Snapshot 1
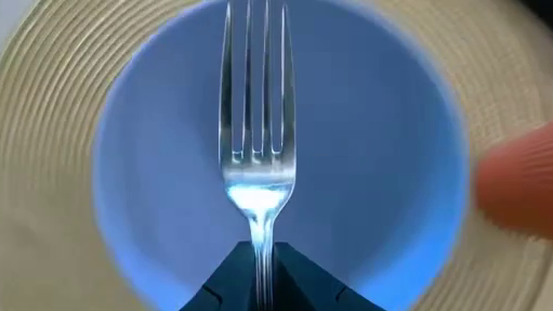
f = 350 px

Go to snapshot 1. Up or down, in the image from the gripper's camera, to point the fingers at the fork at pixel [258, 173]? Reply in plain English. Looks like up.
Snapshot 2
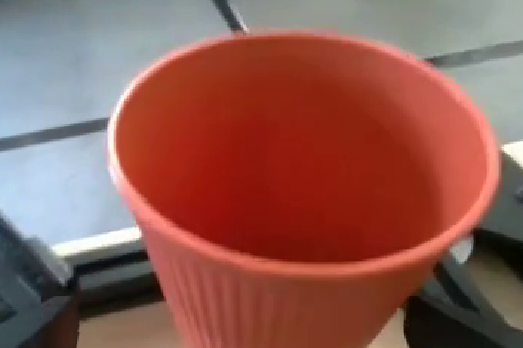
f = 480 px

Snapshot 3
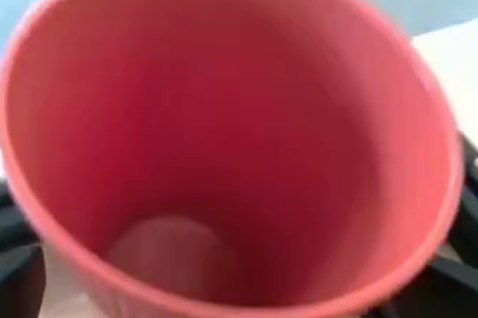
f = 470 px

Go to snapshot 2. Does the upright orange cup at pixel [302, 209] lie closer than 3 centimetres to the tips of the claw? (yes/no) no
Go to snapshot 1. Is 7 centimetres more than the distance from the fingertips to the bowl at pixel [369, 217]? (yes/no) no
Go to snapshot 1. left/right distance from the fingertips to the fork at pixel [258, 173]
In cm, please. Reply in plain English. Approximately 0.3 centimetres left.
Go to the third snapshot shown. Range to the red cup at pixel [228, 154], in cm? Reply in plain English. Approximately 14.3 centimetres.
